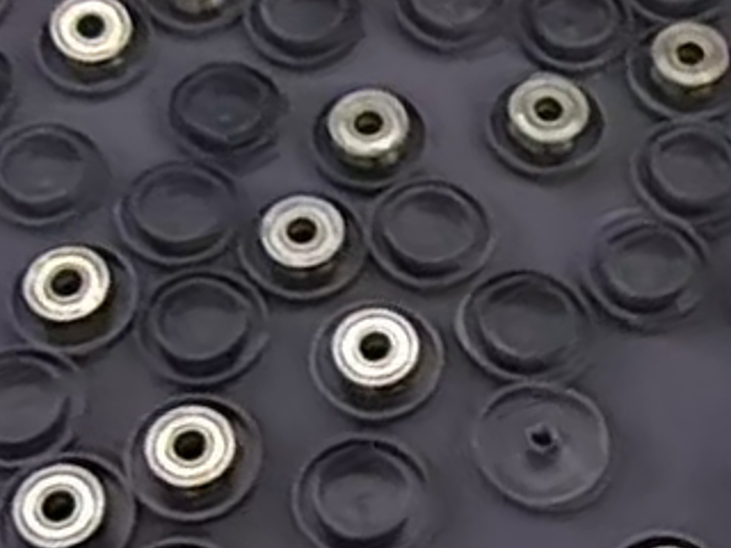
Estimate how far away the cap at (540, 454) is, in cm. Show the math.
Edges: (470, 446), (611, 446)
True span: about 3.6 cm
Span in the image = 611 - 470 = 141 px
Focal length: about 1600 px
Depth = focal length * true span / span in the image = 1600 * 3.6 / 141 = 40.9 cm
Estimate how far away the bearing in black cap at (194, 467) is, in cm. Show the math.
Edges: (125, 458), (262, 458)
True span: about 3.4 cm
Span in the image = 262 - 125 = 137 px
Depth = focal length * true span / span in the image = 1600 * 3.4 / 137 = 39.7 cm
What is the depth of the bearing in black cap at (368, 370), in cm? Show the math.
Edges: (308, 362), (444, 362)
True span: about 3.5 cm
Span in the image = 444 - 308 = 136 px
Depth = focal length * true span / span in the image = 1600 * 3.5 / 136 = 41.2 cm
